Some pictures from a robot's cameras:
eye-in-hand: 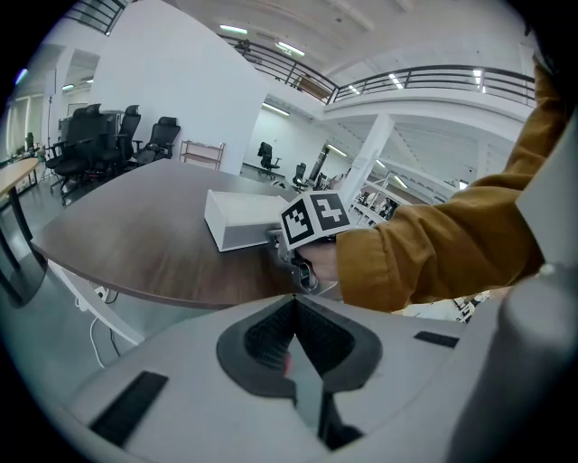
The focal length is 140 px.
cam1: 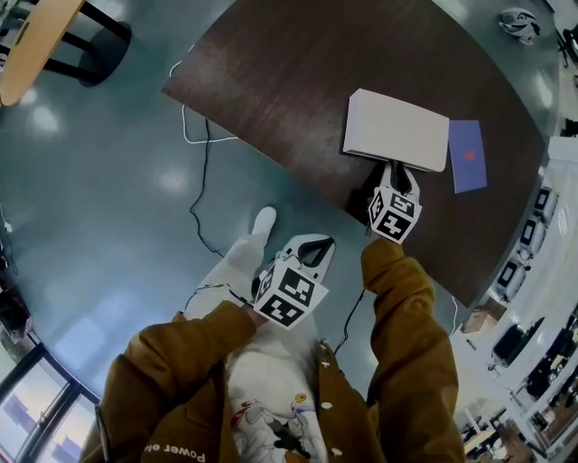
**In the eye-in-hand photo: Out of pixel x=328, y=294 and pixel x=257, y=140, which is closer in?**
pixel x=328, y=294

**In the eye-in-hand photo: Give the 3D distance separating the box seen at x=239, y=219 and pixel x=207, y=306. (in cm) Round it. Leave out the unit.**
17

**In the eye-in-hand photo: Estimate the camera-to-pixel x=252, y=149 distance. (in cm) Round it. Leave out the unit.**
463

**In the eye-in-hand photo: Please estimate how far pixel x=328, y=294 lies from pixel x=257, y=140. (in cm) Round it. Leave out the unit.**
557

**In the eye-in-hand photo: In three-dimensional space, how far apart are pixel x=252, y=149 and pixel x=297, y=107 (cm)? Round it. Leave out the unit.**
221

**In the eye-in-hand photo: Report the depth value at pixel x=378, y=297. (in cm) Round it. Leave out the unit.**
14

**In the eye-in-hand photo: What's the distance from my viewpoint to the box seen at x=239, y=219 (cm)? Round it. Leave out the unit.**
27

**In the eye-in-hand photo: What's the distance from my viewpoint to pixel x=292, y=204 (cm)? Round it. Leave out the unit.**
20

